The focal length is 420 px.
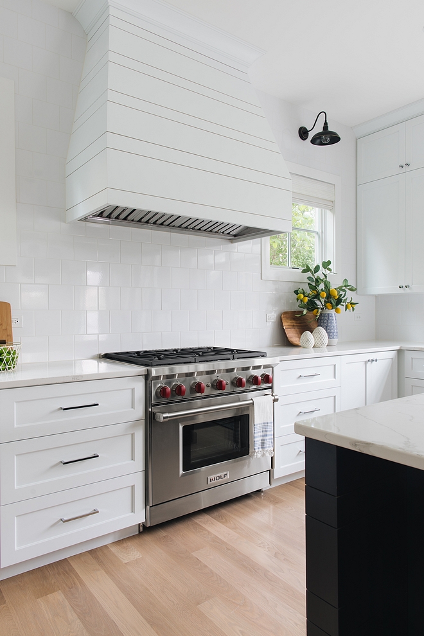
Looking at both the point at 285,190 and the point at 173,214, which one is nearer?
the point at 173,214

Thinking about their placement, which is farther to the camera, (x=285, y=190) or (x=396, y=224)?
(x=396, y=224)

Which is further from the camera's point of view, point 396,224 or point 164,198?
point 396,224

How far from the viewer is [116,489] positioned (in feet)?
6.74

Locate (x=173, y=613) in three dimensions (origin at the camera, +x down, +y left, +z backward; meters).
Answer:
(1.12, 0.15, -1.61)

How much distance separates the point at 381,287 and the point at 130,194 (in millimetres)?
2778

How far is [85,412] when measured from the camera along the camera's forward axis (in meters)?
1.96

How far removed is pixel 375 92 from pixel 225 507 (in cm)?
339

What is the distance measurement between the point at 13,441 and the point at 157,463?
0.71 m

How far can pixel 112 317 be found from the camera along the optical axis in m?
2.64

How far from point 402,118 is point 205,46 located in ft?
6.94

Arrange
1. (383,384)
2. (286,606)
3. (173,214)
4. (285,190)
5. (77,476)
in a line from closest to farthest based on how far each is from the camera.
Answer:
(286,606)
(77,476)
(173,214)
(285,190)
(383,384)

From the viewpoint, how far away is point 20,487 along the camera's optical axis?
1785mm

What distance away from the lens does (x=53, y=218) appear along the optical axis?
2430 mm

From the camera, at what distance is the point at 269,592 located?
1.72 meters

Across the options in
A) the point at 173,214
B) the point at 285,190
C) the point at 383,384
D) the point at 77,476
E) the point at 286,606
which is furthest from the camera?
the point at 383,384

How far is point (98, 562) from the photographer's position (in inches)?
76.3

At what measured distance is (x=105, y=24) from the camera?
2.23 metres

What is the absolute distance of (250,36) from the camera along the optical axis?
2.75m

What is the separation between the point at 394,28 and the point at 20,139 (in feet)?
7.86

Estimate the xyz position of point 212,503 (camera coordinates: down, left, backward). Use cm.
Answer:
(105, -1, -240)

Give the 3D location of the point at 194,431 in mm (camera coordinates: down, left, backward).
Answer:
(620, 93, -2318)

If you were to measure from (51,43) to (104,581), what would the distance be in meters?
2.80
